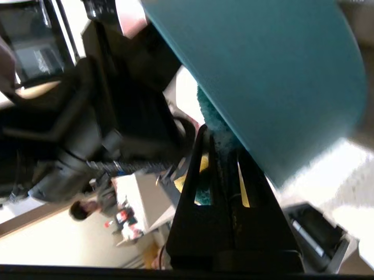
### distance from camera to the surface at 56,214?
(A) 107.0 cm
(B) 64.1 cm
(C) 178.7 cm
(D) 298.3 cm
D

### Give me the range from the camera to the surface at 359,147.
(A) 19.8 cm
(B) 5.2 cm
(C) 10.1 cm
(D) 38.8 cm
A

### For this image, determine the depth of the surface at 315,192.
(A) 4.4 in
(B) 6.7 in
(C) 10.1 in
C

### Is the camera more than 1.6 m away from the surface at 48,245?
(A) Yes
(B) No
A

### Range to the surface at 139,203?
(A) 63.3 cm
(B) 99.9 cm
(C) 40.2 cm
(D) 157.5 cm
D

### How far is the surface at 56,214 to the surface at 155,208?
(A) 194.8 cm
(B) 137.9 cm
A

